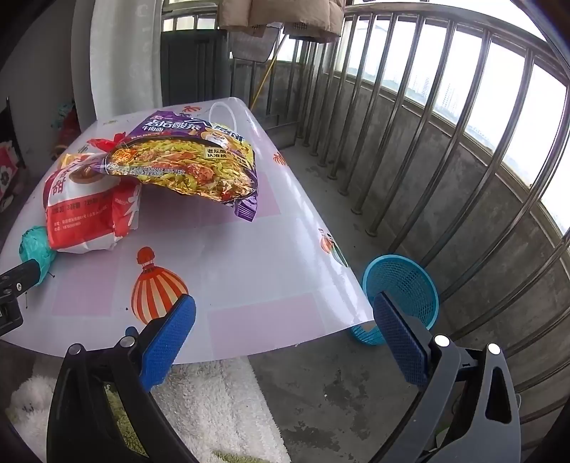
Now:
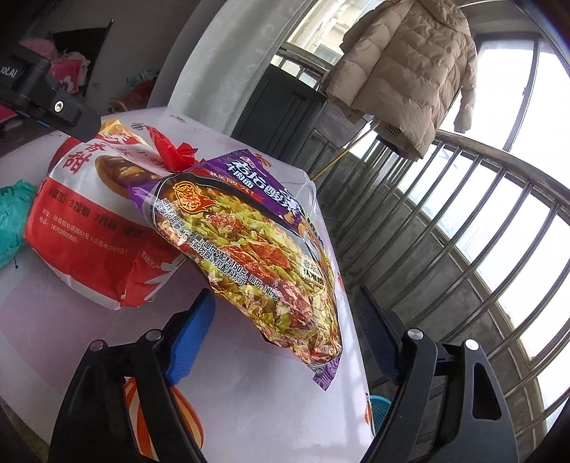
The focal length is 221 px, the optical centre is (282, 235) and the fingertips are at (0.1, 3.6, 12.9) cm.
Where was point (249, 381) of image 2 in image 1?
[211, 244]
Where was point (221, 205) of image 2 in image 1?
[143, 149]
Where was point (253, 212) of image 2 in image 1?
[164, 141]
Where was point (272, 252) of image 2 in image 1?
[181, 155]
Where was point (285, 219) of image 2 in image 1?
[190, 134]
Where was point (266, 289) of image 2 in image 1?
[176, 171]
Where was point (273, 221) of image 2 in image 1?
[180, 140]
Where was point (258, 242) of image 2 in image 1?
[170, 154]
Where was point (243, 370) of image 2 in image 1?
[205, 240]
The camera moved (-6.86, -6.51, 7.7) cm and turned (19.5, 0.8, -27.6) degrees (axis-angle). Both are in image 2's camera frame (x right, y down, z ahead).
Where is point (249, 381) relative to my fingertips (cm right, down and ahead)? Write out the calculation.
Same point in image 1: (211, 244)
Lens distortion: too large to triangulate
Estimated depth ≈ 13.9 cm
Right of the camera ≈ -2.5 cm
Down from the camera ≈ 11.1 cm
Offset = (right, down, depth) - fingertips = (-2.5, 11.1, 13.9) - (0.1, 3.6, 12.9) = (-2.6, 7.5, 1.0) cm
Between the fingers? no
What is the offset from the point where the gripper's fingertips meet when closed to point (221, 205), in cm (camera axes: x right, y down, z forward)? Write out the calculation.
Same point in image 1: (143, 149)
Lens distortion: too large to triangulate
Estimated depth ≈ 13.8 cm
Right of the camera ≈ -4.0 cm
Down from the camera ≈ -1.9 cm
Offset = (right, down, depth) - fingertips = (-4.0, -1.9, 13.8) - (0.1, 3.6, 12.9) = (-4.1, -5.5, 0.9) cm
Between the fingers? no
